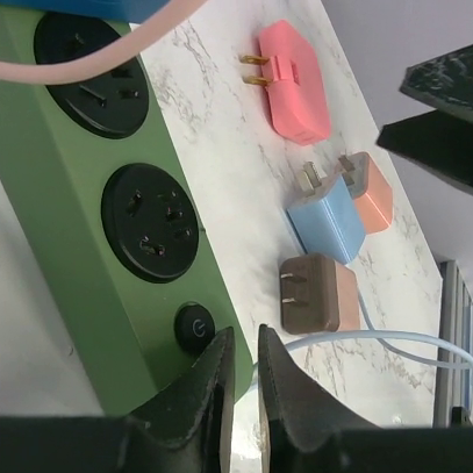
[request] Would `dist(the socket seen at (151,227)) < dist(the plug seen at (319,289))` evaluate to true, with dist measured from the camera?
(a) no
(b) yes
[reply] b
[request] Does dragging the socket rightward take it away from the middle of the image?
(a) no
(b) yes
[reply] a
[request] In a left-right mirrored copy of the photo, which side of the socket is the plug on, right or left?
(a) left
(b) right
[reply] a
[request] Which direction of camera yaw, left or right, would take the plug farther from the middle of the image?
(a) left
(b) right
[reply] a
